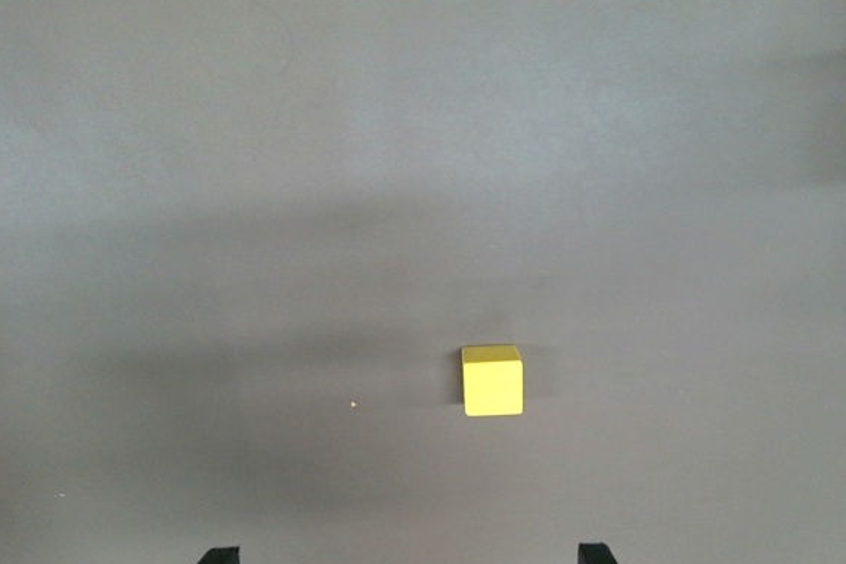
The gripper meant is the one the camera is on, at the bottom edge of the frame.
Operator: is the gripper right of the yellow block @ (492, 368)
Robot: no
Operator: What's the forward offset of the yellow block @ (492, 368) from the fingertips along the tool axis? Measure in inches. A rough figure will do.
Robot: 13 inches
